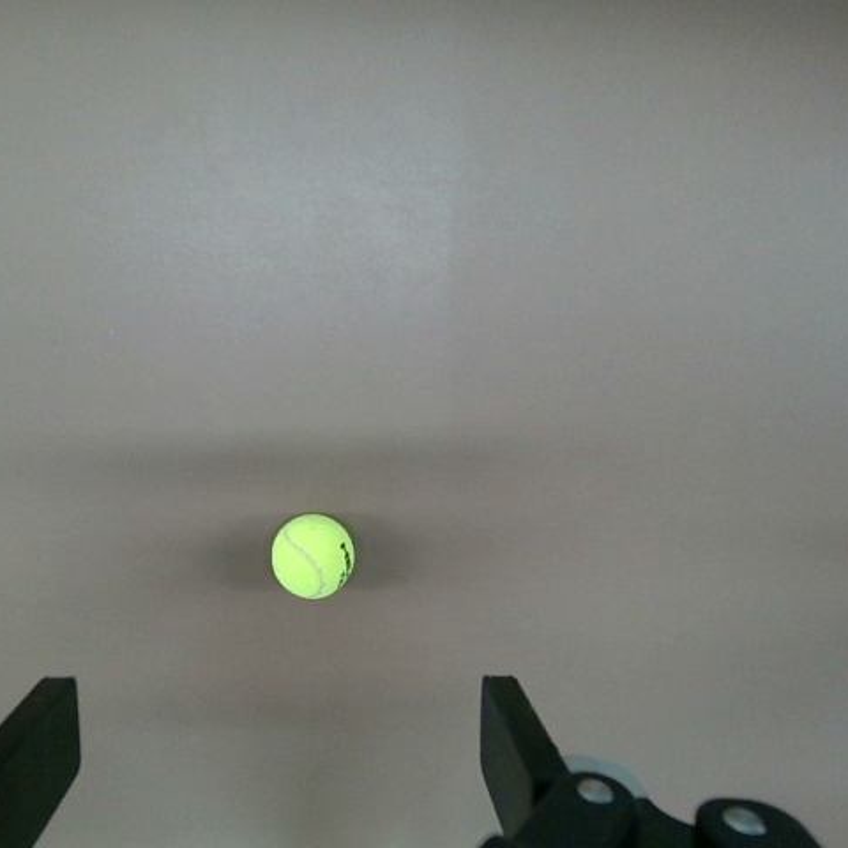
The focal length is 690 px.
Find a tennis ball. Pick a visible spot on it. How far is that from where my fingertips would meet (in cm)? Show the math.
Where the fingertips would meet: at (282, 690), depth ≈ 16.4 cm
Tennis ball: at (313, 552), depth ≈ 51.2 cm
Forward = object depth − fingertip depth = 51.2 − 16.4 = 34.8 cm
Right of the fingertips ≈ 0.2 cm
Down from the fingertips ≈ 2.8 cm
Distance = √(forward² + right² + down²) = √(34.8² + 0.2² + 2.8²) = 34.9 cm
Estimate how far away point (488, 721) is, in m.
0.145
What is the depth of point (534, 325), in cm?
54.0
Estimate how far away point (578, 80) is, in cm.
50.6
